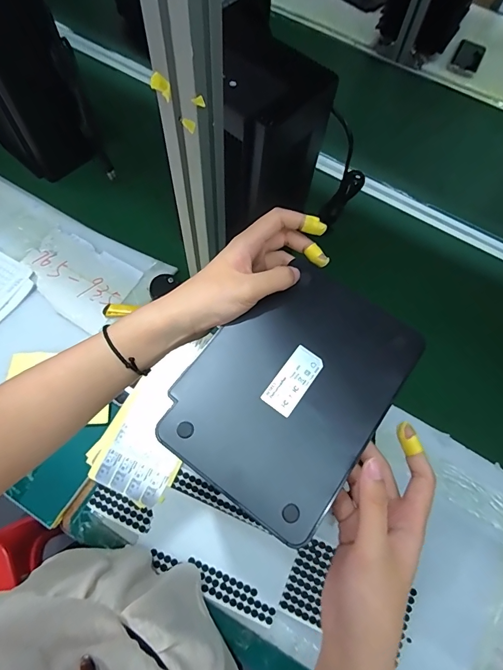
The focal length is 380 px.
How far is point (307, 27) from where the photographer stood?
1037 mm

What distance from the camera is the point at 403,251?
85.4cm

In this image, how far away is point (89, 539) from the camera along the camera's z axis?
0.56m

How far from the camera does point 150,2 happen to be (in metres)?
0.26

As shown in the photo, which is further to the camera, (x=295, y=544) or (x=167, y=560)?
(x=167, y=560)

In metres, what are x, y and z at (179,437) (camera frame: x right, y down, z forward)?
(-0.051, 0.074, 0.275)

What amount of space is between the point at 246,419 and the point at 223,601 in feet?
1.31

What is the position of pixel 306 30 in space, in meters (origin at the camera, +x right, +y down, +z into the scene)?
(0.148, -0.825, 1.046)

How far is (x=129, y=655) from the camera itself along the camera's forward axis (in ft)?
1.01

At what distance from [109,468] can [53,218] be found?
491 millimetres

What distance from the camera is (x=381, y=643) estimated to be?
232mm

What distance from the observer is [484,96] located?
961 mm

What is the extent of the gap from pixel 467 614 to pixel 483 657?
50 millimetres

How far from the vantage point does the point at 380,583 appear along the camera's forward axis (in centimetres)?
23.3

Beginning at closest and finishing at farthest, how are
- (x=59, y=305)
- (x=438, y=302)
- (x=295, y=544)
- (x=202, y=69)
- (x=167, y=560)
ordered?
(x=295, y=544) < (x=202, y=69) < (x=167, y=560) < (x=59, y=305) < (x=438, y=302)

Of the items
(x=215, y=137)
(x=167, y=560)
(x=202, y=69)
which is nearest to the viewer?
(x=202, y=69)

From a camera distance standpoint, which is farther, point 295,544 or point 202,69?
point 202,69

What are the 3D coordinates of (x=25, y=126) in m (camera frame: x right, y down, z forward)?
(-0.586, -0.542, 1.005)

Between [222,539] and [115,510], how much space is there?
16.4 centimetres

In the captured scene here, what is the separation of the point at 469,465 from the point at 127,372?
56.9cm

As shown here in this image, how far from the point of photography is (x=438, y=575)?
56.2 centimetres

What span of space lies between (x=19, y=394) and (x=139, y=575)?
11.39 inches

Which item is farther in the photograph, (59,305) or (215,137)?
(59,305)
